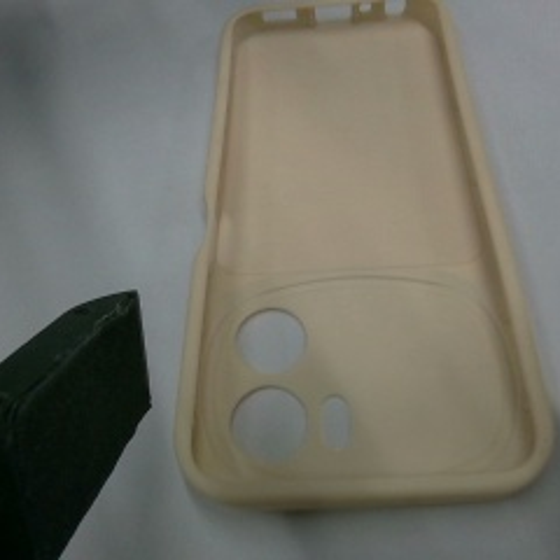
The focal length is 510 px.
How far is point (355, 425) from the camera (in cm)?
11.9
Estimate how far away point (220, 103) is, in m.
0.173
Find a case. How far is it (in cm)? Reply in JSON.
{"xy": [355, 211], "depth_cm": 14.9}
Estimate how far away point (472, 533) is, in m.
0.106
